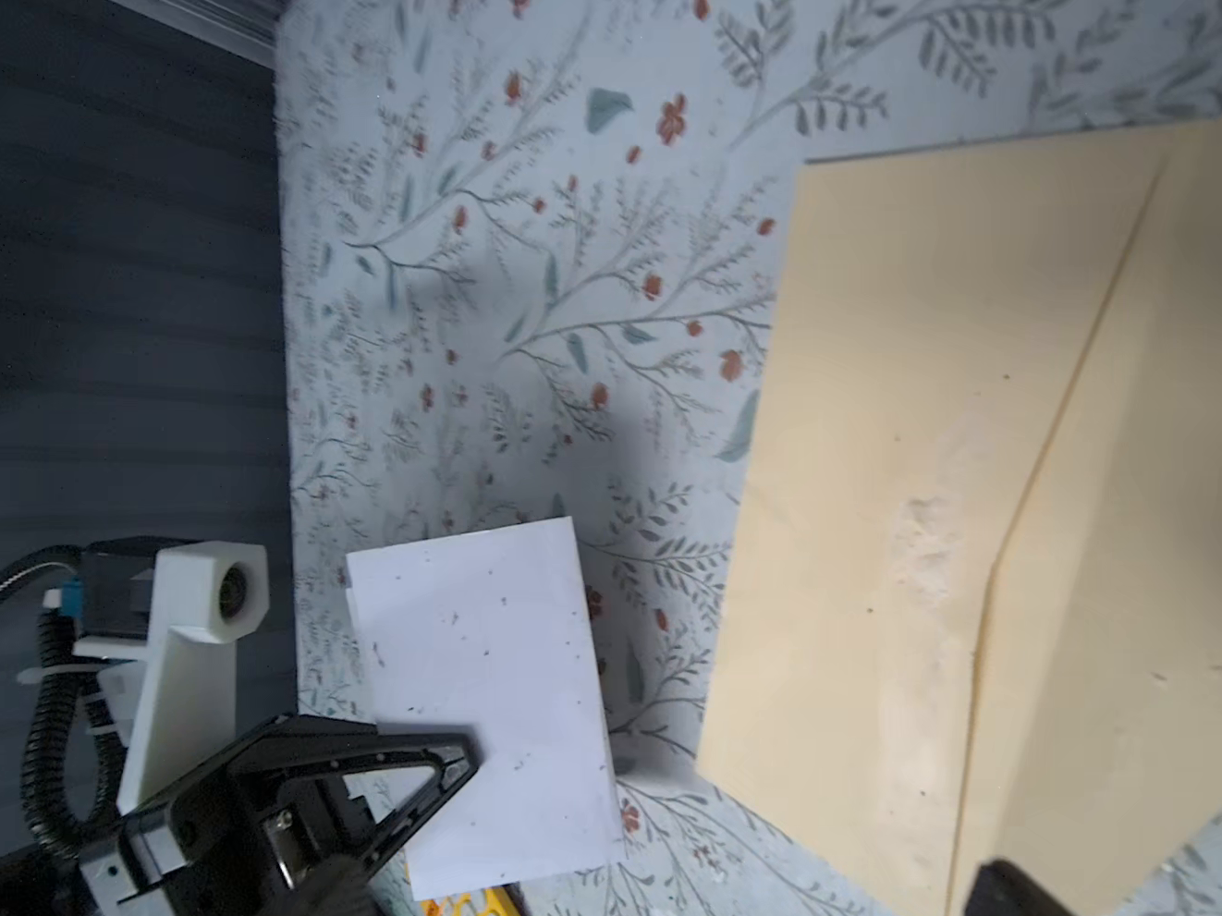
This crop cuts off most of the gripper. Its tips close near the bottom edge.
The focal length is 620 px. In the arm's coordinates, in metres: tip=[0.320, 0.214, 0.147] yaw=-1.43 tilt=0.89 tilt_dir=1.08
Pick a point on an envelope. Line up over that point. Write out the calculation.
Envelope: pixel (1017, 670)
Going straight down, the gripper lands at: (966, 721)
Error right in the picture: about 0.014 m
Error up in the picture: about 0.015 m
Picture right, in the arm's axes = (cos(yaw), sin(yaw)) = (cos(-1.43), sin(-1.43)) = (0.140, -0.990)
Picture up, in the arm's axes = (-sin(yaw), cos(yaw)) = (0.990, 0.140)
Move = error right * picture right + error up * picture up = 0.014 * (0.140, -0.990) + 0.015 * (0.990, 0.140) = (0.017, -0.012) m
Goal = tip + move = (0.320, 0.214) + (0.017, -0.012) = (0.337, 0.202) m
Distance to move = sqrt(0.017^2 + (-0.012)^2) = 0.021 m
Already lined up (within 0.02 m)? 0.021 >= 0.02, so no
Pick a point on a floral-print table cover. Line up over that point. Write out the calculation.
Floral-print table cover: pixel (543, 162)
Going straight down, the gripper lands at: (966, 721)
Error right in the picture: about -0.194 m
Error up in the picture: about 0.232 m
Picture right, in the arm's axes = (cos(yaw), sin(yaw)) = (cos(-1.43), sin(-1.43)) = (0.140, -0.990)
Picture up, in the arm's axes = (-sin(yaw), cos(yaw)) = (0.990, 0.140)
Move = error right * picture right + error up * picture up = -0.194 * (0.140, -0.990) + 0.232 * (0.990, 0.140) = (0.203, 0.225) m
Goal = tip + move = (0.320, 0.214) + (0.203, 0.225) = (0.523, 0.439) m
Distance to move = sqrt(0.203^2 + 0.225^2) = 0.303 m
Already lined up (within 0.02 m)? 0.303 >= 0.02, so no
